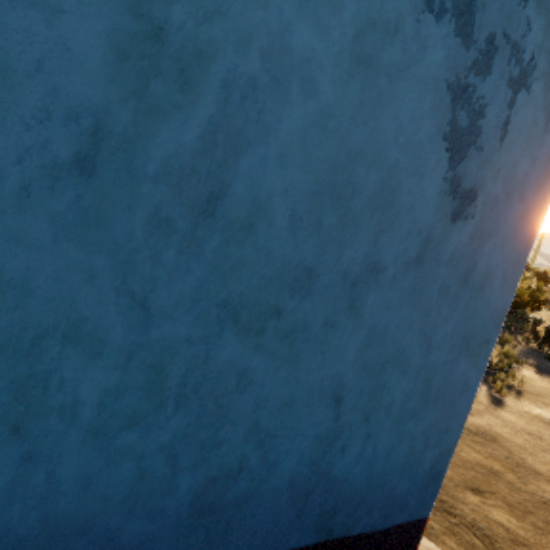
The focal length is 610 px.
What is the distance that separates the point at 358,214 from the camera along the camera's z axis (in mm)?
3497

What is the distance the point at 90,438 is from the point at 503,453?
965 cm

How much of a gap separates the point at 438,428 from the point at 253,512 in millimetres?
1909

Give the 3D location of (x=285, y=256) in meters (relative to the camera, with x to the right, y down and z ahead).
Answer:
(0.04, -0.11, 3.19)

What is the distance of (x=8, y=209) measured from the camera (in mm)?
2046

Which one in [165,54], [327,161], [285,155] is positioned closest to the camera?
[165,54]

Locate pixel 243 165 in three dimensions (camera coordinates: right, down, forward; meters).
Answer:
(-0.15, -0.51, 2.77)

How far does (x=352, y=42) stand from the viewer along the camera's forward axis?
3.00 meters

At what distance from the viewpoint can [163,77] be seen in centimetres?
231

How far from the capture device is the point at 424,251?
13.5 feet

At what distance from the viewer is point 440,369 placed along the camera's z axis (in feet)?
15.7

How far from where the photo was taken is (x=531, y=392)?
17.4 metres

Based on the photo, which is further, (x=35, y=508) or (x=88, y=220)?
(x=35, y=508)

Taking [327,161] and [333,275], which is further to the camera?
[333,275]

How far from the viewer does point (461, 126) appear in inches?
155

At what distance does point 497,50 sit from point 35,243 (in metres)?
3.13

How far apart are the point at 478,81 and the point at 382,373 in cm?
193

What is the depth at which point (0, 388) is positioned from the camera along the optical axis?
2.28m

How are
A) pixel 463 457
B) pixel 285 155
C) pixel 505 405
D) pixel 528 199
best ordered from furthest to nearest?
pixel 505 405 > pixel 463 457 > pixel 528 199 > pixel 285 155

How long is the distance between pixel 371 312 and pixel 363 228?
1.96 feet

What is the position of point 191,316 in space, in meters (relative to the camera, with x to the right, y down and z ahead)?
(-0.40, 0.18, 2.87)

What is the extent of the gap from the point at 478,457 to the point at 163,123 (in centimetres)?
930

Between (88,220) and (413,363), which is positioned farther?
(413,363)
